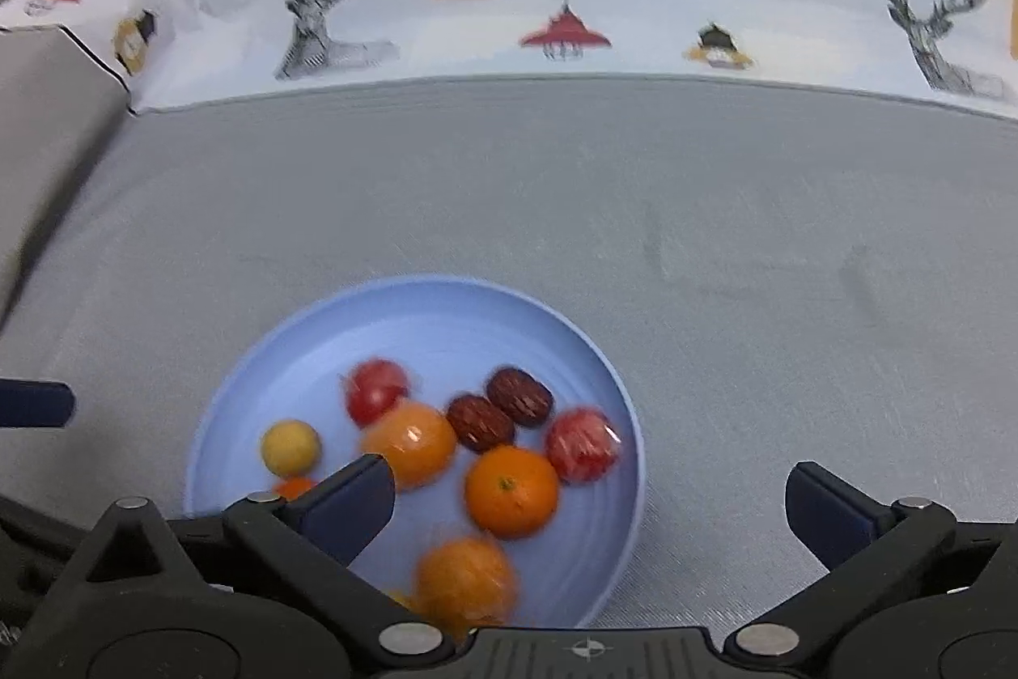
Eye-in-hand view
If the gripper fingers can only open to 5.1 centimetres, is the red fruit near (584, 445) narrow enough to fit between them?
Yep.
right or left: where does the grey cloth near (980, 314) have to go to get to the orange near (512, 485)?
Left.
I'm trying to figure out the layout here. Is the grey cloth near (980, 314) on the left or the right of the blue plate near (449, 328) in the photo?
Right.
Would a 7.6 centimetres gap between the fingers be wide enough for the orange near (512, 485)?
Yep.
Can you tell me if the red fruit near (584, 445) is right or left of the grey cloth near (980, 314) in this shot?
Left.
